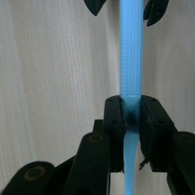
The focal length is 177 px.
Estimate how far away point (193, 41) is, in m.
0.138
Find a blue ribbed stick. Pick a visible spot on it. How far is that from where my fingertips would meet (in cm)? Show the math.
Where the fingertips would meet: at (131, 109), depth ≈ 11.4 cm
Blue ribbed stick: at (131, 53), depth ≈ 8.2 cm
Forward = object depth - fingertip depth = 8.2 - 11.4 = -3.2 cm
Right of the fingertips ≈ -0.3 cm
Down from the fingertips ≈ -2.8 cm
Straight-line distance = sqrt(forward^2 + right^2 + down^2) = sqrt((-3.2)^2 + (-0.3)^2 + (-2.8)^2) = 4.3 cm
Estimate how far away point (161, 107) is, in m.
0.083
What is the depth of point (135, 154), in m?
0.097
